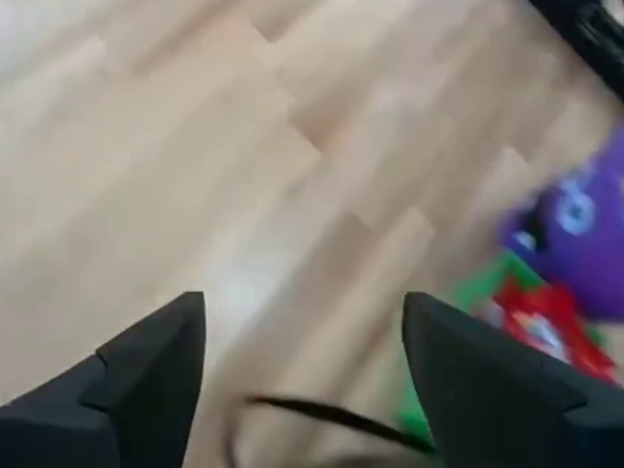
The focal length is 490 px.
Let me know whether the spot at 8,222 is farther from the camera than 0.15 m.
yes
